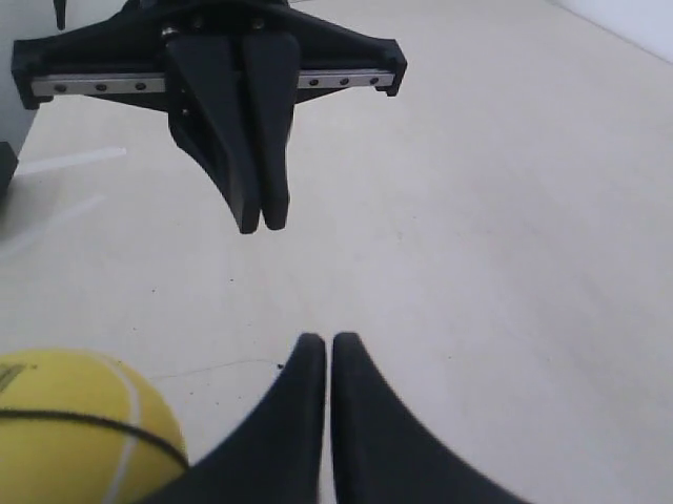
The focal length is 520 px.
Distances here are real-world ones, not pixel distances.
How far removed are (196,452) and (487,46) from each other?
0.628 metres

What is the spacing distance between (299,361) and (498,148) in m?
0.440

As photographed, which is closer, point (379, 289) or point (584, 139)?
point (379, 289)

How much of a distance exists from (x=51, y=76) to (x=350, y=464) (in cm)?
17.4

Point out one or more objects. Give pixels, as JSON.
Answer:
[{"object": "ball", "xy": [74, 425]}]

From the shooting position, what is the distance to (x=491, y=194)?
43.7 cm

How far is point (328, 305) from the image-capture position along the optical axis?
13.61 inches

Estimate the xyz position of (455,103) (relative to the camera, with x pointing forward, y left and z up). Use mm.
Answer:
(573, -133, 141)

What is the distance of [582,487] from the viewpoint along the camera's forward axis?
24.9 cm

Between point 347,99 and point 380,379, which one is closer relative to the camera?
point 380,379

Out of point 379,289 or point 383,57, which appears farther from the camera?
point 379,289

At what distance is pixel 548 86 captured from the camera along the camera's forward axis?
59.7 cm

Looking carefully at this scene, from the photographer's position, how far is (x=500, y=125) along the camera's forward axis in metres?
0.530

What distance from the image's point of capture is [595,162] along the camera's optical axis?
47.0 cm

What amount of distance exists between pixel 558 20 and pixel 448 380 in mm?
675

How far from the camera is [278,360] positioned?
12.28 inches

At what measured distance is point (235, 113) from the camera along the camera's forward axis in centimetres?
16.8

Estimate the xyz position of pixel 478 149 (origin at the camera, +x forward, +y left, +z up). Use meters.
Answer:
(0.495, -0.137, 0.078)
